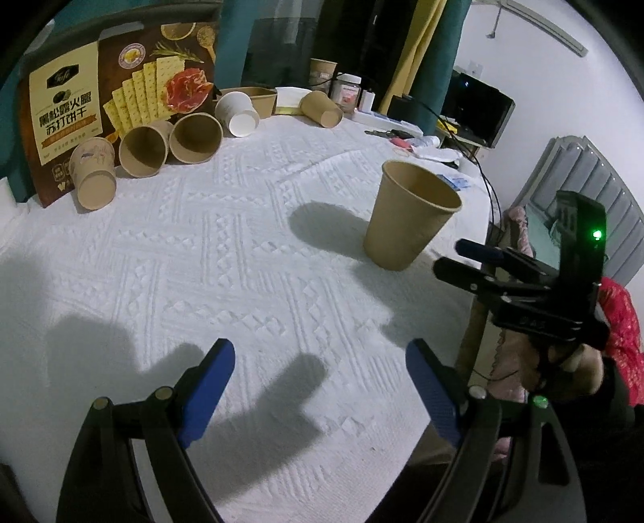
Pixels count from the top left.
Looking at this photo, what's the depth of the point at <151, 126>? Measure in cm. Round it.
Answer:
around 21 cm
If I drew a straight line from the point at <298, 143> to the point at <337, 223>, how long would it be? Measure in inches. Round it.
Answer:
around 8 in
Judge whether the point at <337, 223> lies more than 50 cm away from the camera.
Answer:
no
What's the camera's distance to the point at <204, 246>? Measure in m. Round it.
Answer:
around 0.20 m
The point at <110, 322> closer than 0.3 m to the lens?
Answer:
yes
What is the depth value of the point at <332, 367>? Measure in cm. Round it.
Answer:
around 16 cm
